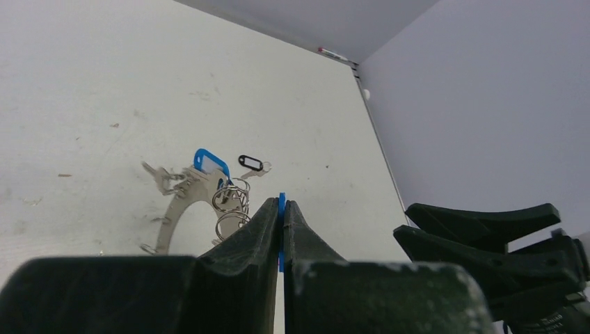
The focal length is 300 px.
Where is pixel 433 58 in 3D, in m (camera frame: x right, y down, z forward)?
(0.379, -0.305, 0.810)

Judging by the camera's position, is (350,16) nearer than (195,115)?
No

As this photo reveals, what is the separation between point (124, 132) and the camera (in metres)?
0.412

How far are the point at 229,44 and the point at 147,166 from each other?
331mm

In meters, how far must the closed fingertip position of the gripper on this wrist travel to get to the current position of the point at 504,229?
0.236

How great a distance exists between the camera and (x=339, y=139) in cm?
73.2

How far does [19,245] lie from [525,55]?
0.931 meters

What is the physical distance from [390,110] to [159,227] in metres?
0.734

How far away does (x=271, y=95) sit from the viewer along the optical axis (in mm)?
636

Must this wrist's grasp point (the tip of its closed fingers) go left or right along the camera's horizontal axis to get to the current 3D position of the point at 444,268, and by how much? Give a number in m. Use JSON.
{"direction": "right", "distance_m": 0.022}

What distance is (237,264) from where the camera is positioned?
7.1 centimetres

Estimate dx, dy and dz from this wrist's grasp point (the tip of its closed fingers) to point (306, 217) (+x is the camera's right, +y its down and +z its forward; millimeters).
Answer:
(30, 70, 415)

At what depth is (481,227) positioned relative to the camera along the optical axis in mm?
281

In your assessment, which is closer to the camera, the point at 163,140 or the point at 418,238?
the point at 418,238

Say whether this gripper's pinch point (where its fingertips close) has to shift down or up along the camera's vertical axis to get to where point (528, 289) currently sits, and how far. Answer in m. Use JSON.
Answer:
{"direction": "down", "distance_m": 0.069}

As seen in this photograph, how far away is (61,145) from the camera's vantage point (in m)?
0.358

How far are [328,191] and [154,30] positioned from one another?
1.433 feet

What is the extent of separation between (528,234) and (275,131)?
43.7cm

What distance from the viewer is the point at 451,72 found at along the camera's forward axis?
0.775 metres

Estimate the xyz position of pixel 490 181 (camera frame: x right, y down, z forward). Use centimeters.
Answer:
(46.5, 2.6, 70.2)

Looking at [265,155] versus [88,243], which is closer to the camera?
[88,243]

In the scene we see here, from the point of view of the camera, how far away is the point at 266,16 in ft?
2.352

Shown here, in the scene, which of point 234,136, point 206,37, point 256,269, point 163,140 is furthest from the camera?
point 206,37

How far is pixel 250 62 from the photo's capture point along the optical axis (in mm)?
632

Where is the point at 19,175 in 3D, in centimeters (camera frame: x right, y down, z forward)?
(-29.8, 0.5, 32.3)

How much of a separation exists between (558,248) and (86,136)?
501 mm

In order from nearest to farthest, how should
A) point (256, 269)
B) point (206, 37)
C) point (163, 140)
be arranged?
point (256, 269)
point (163, 140)
point (206, 37)
